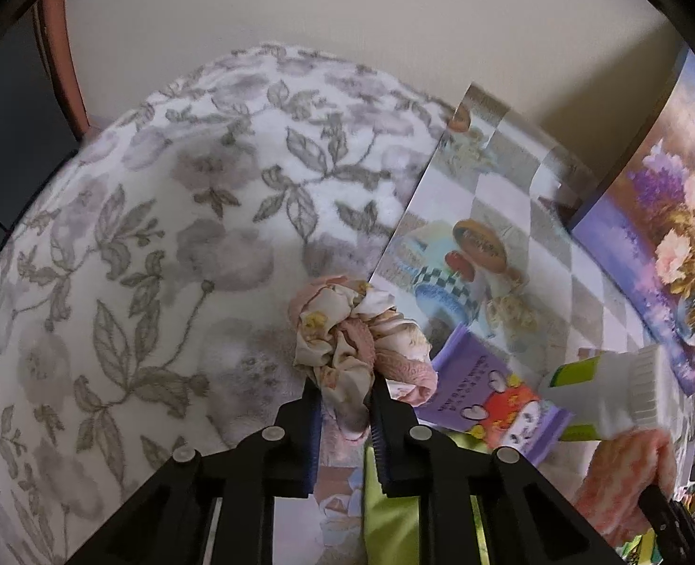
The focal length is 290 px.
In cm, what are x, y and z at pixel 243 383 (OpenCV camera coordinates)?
(-5.5, 5.3, 13.9)

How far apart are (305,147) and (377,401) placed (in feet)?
0.657

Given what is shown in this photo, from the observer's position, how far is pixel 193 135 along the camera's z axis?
0.203 meters

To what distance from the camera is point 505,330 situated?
187 mm

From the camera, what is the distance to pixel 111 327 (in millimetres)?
132

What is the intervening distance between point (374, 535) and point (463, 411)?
0.277 ft

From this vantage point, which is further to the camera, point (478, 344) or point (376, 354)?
point (478, 344)

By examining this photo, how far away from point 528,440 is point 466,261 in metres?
0.132

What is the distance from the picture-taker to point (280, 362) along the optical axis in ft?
0.486

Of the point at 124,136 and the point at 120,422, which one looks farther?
the point at 124,136

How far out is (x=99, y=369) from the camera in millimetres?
120

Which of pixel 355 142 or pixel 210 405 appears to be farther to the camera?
pixel 355 142

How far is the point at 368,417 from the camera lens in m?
0.099

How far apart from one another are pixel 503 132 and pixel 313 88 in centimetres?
21.6

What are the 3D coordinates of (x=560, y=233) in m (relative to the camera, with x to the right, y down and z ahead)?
(0.237, -0.060, 0.256)

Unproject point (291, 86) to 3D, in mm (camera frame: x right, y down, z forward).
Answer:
(-58, -213, 256)

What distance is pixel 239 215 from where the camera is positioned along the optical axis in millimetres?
179

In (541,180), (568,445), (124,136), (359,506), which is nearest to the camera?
(359,506)

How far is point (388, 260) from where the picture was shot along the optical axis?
18.8 cm

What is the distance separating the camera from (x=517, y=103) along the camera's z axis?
27.5 cm

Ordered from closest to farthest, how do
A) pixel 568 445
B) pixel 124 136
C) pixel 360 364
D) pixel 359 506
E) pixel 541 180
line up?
1. pixel 360 364
2. pixel 359 506
3. pixel 568 445
4. pixel 124 136
5. pixel 541 180

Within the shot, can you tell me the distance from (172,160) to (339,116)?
15.6 centimetres

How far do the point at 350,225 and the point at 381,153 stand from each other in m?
0.087
